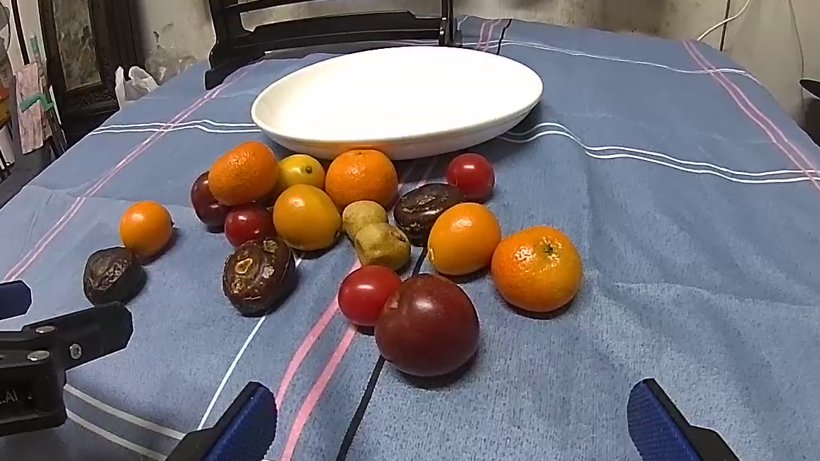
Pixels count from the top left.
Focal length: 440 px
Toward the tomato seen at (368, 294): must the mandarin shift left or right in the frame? Left
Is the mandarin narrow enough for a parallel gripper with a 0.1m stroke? Yes
